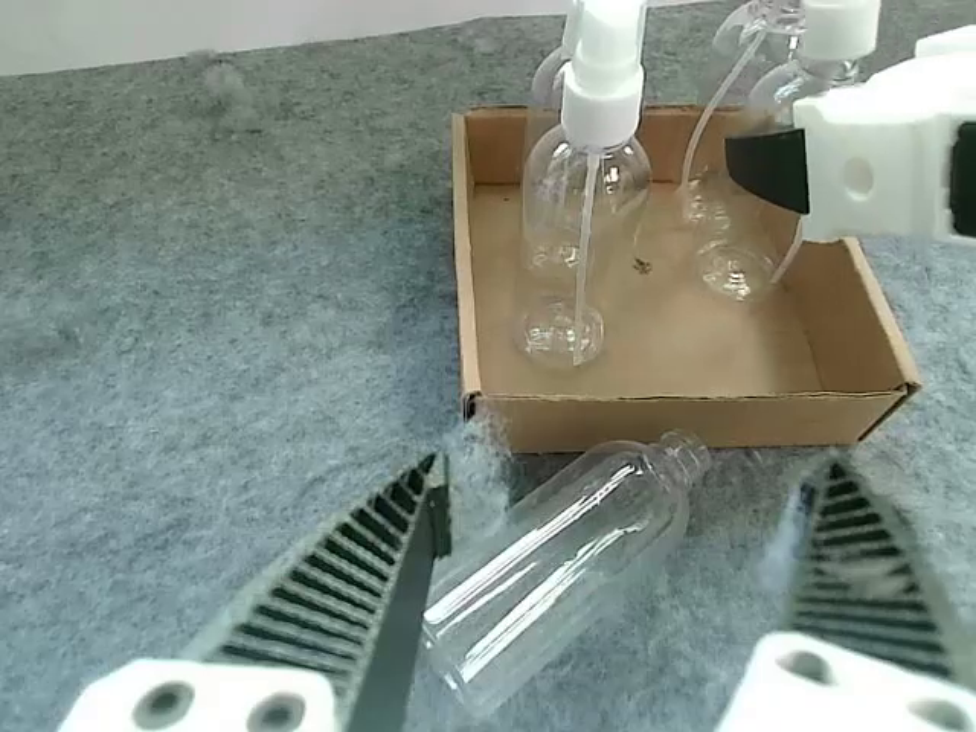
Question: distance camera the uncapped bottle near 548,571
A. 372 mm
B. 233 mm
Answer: B

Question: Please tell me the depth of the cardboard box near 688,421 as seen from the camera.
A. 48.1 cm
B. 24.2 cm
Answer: B

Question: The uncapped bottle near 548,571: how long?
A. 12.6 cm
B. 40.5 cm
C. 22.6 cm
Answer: A

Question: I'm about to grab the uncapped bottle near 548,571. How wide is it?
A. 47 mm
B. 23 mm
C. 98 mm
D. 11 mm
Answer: A

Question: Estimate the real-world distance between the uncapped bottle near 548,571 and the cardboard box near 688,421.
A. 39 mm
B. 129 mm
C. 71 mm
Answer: C

